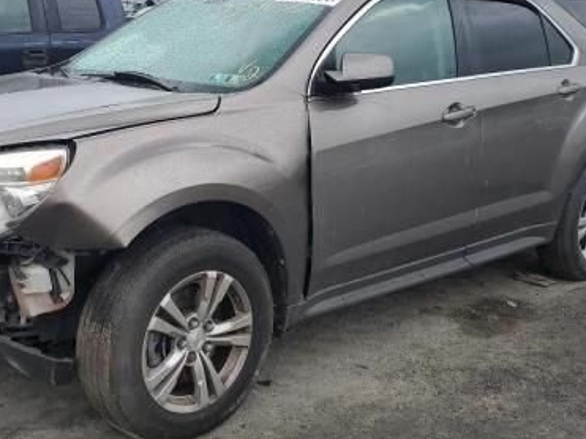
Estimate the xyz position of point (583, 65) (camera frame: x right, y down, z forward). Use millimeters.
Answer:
(1677, -892, 5032)

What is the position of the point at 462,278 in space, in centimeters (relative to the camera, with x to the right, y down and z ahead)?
(103, 36, 535)

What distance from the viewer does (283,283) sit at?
140 inches

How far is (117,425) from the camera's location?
10.2 ft

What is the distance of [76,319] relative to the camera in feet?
10.2

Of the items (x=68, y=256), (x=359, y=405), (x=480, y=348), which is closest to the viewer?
(x=68, y=256)

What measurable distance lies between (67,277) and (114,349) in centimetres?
30

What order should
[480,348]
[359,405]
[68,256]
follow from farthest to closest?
1. [480,348]
2. [359,405]
3. [68,256]

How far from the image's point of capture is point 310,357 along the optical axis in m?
4.11

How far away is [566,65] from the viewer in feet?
16.2

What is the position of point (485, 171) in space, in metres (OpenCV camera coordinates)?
(0.96, -0.24, 4.35)

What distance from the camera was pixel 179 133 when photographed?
3.14 metres

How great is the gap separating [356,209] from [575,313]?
5.93 feet

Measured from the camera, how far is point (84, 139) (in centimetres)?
294

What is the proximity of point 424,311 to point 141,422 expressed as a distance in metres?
2.12

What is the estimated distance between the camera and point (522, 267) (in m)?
5.58

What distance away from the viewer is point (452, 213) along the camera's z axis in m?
4.23

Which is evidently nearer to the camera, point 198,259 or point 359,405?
point 198,259

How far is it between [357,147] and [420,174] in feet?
1.45

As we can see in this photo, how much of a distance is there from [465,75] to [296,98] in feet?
3.82

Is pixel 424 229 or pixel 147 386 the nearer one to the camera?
pixel 147 386

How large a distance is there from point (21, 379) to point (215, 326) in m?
1.03

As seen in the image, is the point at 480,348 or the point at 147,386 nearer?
the point at 147,386
